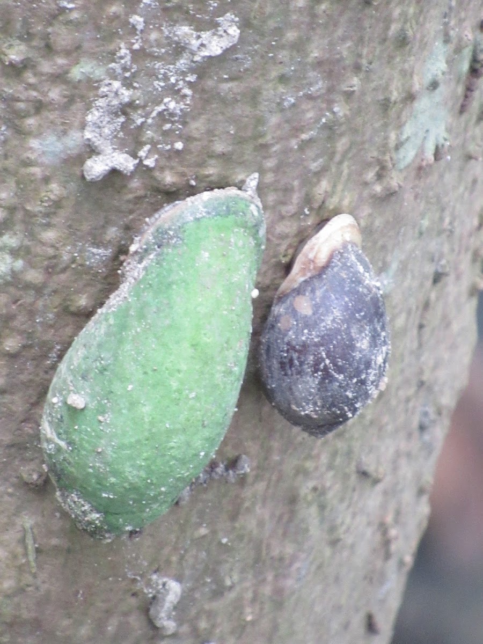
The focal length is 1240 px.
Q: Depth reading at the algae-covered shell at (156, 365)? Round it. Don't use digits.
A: ten centimetres
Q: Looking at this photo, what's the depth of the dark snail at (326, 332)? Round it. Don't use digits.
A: eleven centimetres
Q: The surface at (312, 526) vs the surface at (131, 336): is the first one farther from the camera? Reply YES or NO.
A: YES
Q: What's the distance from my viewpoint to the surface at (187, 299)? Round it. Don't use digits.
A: ten centimetres
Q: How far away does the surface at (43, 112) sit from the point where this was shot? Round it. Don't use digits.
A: ten centimetres
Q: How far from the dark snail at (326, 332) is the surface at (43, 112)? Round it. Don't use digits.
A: three centimetres
